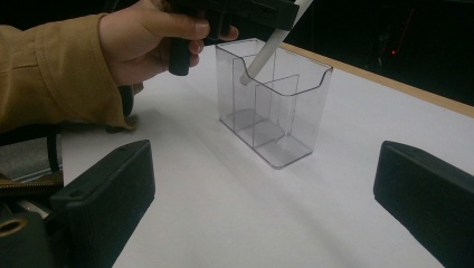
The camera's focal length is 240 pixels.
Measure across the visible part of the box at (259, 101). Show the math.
Physical size: about 12.7 cm
Edges: (218, 91), (321, 117)
Size in the image = sqrt((321 - 218)^2 + (117 - 91)^2) = 106 px
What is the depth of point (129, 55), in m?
0.265
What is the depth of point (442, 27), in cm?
155.8
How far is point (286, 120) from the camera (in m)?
0.227
